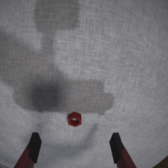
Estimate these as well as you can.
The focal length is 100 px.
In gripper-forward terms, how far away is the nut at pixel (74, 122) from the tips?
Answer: 41 millimetres.
